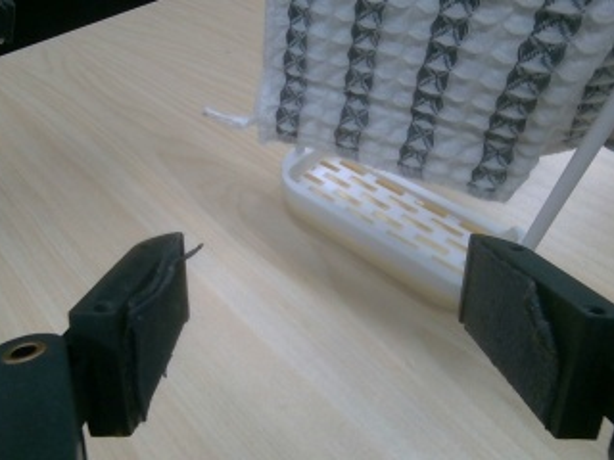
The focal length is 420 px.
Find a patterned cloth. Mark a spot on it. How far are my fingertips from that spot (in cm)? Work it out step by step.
Where the fingertips would meet: at (318, 254), depth ≈ 11.2 cm
Patterned cloth: at (440, 89), depth ≈ 17.4 cm
Forward = object depth - fingertip depth = 17.4 - 11.2 = 6.2 cm
Right of the fingertips ≈ 5.6 cm
Down from the fingertips ≈ -6.6 cm
Distance = √(forward² + right² + down²) = √(6.2² + 5.6² + (-6.6)²) = 10.6 cm
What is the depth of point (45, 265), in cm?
26.9
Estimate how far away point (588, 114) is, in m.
0.164
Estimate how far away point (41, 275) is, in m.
0.264
